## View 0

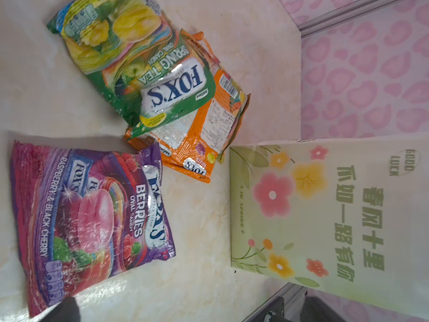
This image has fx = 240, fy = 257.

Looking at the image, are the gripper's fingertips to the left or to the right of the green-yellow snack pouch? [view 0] Right
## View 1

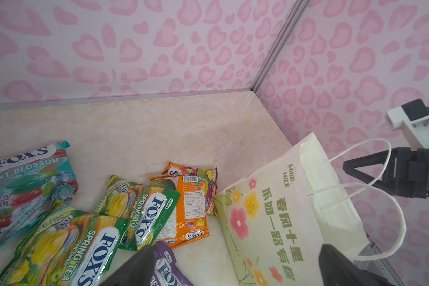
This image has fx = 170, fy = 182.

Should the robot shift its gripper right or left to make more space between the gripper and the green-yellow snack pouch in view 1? Right
